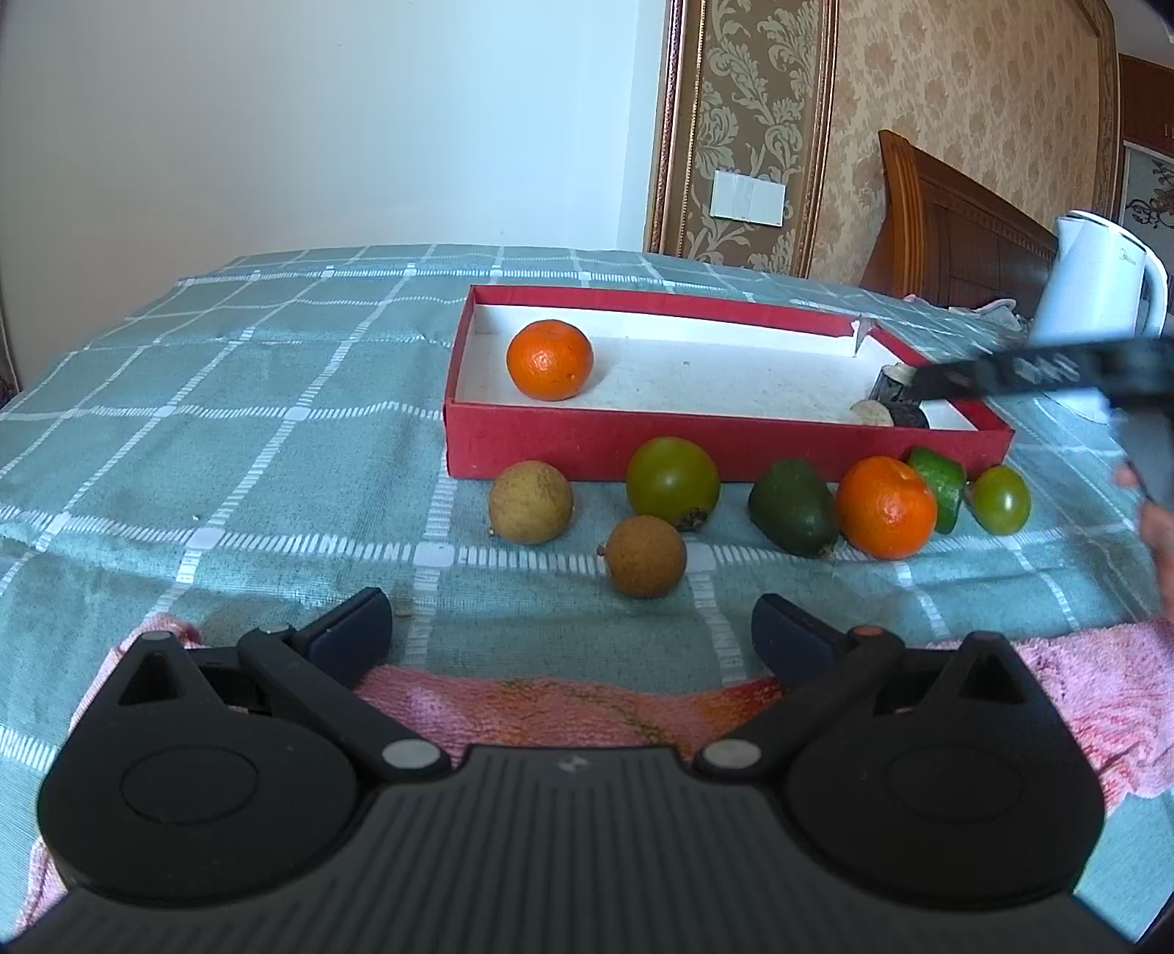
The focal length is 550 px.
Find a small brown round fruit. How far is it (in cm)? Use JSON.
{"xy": [642, 555], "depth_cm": 16.3}
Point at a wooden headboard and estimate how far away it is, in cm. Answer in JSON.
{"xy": [952, 243], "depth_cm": 108.5}
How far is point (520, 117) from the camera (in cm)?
78.3
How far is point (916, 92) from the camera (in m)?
0.94
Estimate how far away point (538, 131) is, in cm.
80.6
